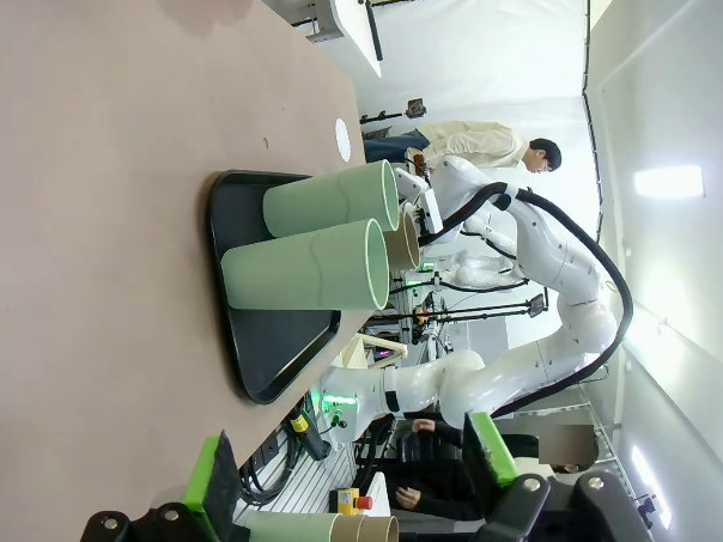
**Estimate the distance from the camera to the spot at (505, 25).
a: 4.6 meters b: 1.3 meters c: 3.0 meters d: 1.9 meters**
c: 3.0 meters

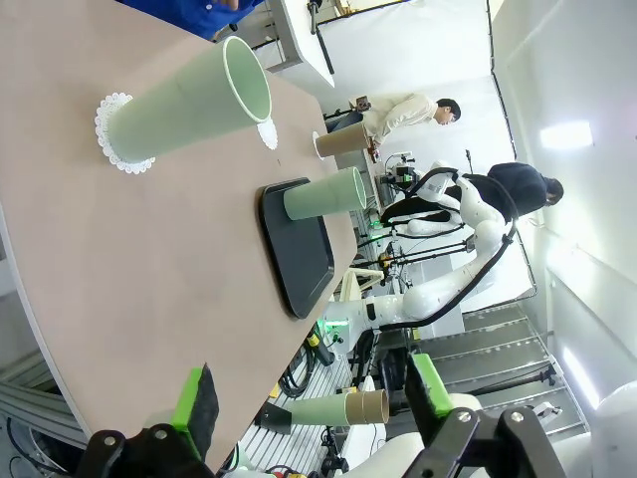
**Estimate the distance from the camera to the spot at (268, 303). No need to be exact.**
0.6 meters.

